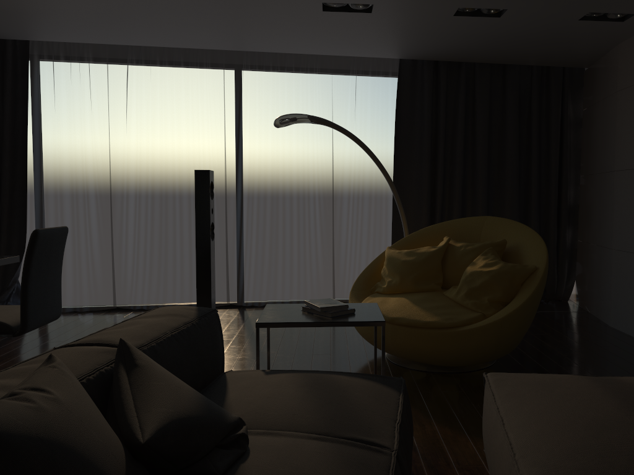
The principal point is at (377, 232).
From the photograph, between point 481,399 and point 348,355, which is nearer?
point 481,399

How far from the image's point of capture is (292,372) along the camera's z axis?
2.20 meters

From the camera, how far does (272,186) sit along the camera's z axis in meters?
5.66

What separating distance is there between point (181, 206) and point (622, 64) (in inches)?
170

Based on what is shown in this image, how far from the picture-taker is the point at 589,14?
4.05m

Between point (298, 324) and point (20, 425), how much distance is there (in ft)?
5.13

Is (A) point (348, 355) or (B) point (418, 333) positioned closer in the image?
(B) point (418, 333)

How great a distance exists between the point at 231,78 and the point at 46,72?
5.61ft

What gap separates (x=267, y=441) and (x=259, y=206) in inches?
169

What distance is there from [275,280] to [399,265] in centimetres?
203

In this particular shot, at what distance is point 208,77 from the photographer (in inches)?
214

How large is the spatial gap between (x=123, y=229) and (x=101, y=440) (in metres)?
4.71

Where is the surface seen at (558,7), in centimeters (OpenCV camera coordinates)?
(129, -159, 386)

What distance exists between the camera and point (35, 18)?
4159 millimetres

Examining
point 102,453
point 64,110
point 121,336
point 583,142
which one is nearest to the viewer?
point 102,453

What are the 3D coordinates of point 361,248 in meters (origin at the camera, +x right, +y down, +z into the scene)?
(-0.16, 0.18, 5.88)

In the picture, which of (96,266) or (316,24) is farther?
(96,266)

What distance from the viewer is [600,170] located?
5.22 m

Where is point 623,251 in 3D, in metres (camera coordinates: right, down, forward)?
(2.12, 0.17, 4.69)

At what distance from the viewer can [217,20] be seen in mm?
4179

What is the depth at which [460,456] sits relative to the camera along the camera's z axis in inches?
94.7

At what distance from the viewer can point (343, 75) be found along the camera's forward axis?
225 inches

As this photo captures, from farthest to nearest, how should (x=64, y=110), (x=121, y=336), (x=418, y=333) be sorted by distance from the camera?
(x=64, y=110) → (x=418, y=333) → (x=121, y=336)
